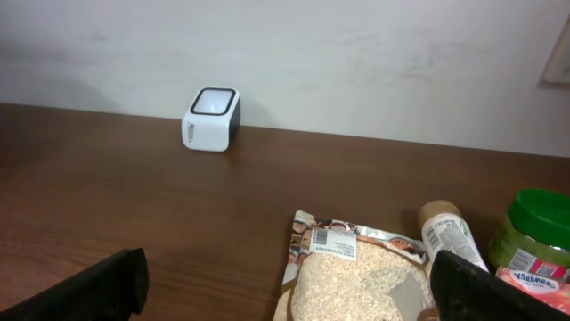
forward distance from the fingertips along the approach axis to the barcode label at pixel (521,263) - 14.1 centimetres
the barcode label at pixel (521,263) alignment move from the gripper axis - right: 23.1 centimetres and down: 13.5 centimetres
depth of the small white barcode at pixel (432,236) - 30.5 centimetres
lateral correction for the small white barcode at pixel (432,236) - right
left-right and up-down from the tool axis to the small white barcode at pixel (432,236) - right: 15.8 centimetres and down: 13.0 centimetres
